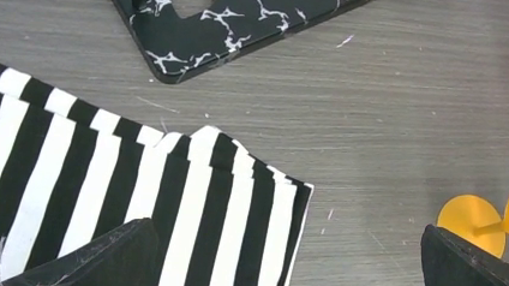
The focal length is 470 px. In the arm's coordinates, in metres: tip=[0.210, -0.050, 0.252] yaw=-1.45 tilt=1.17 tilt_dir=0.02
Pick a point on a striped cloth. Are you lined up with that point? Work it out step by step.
Striped cloth: at (31, 172)
Going straight down, the gripper lands at: (217, 278)
Gap right in the picture ≈ -0.143 m
Gap up in the picture ≈ 0.074 m
Picture right, in the arm's axes = (cos(yaw), sin(yaw)) = (cos(-1.45), sin(-1.45)) = (0.121, -0.993)
Picture up, in the arm's axes = (-sin(yaw), cos(yaw)) = (0.993, 0.121)
Move = gap right × picture right + gap up × picture up = -0.143 × (0.121, -0.993) + 0.074 × (0.993, 0.121) = (0.056, 0.151) m
Goal = tip + move = (0.210, -0.050) + (0.056, 0.151) = (0.266, 0.101) m
Distance to move = √(0.056² + 0.151²) = 0.161 m
Lined up (within 0.02 m)? 0.161 ≥ 0.02, so no
